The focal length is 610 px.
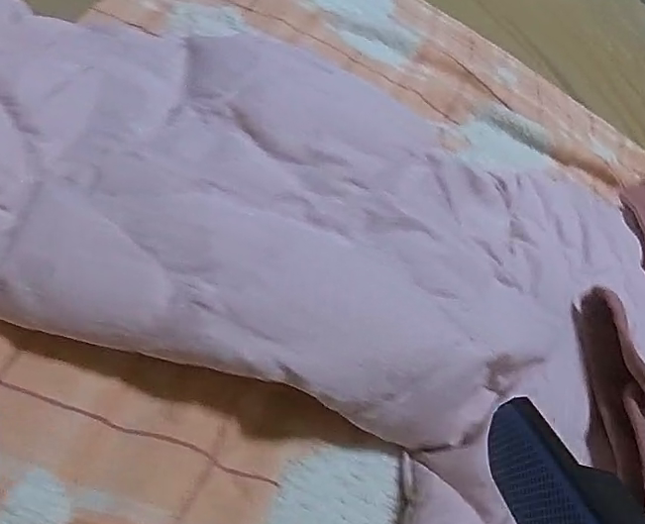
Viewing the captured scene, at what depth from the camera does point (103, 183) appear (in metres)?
0.211

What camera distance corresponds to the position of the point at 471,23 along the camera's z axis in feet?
1.902

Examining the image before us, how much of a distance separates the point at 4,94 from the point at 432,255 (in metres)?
0.194

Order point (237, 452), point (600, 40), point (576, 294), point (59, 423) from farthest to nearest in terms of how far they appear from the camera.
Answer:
point (600, 40) > point (576, 294) > point (237, 452) > point (59, 423)

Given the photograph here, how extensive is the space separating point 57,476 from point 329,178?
0.524 feet

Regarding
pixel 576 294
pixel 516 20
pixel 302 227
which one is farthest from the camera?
pixel 516 20

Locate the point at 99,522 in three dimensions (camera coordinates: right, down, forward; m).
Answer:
(-0.067, 0.083, 0.169)

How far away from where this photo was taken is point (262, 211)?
0.230m

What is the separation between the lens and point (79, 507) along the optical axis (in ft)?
0.554

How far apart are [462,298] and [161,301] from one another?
0.129 m

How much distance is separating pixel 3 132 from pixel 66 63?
55mm

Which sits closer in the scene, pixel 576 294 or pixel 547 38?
pixel 576 294

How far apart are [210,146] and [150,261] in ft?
0.213

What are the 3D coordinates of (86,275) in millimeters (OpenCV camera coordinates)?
(-77, 5, 189)

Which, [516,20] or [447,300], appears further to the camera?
[516,20]

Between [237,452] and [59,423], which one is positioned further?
[237,452]

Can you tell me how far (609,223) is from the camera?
415 mm

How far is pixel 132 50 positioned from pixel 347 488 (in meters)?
0.222

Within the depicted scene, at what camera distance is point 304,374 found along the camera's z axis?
0.654 ft

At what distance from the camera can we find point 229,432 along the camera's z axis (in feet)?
0.695

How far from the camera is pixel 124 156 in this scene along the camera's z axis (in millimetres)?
224

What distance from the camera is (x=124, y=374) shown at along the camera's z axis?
0.205 meters

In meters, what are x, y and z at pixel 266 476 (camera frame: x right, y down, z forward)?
(-0.019, 0.077, 0.209)
